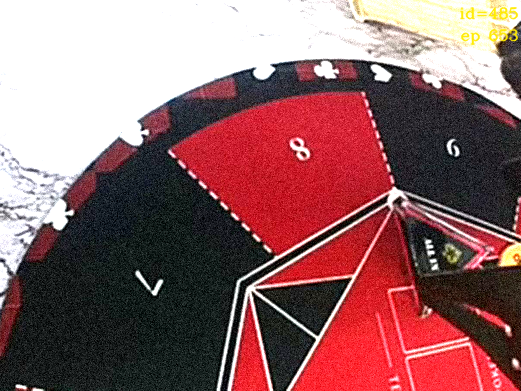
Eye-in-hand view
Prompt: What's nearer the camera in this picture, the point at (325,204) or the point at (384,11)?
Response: the point at (325,204)

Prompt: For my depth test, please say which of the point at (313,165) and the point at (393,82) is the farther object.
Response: the point at (393,82)

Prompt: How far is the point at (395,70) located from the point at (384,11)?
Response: 0.040 metres

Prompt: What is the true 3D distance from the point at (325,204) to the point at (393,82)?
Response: 0.113 metres

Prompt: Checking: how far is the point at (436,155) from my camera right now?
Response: 0.362 metres

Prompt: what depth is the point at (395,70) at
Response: 0.383 metres

